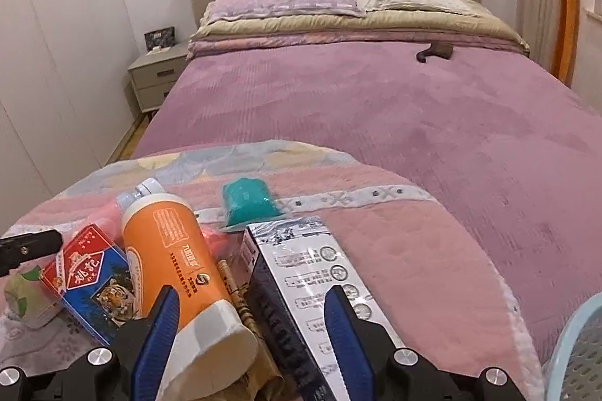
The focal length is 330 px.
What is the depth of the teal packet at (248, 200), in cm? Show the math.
True span: about 3.8 cm
Opposite edges: (223, 206), (272, 195)
Span in pixels = sqrt((272 - 223)^2 + (206 - 195)^2) = 50 px
Depth = focal length * true span / span in pixels = 330 * 3.8 / 50 = 25.1 cm
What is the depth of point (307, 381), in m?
0.15
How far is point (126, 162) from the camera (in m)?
0.38
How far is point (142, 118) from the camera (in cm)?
211.7
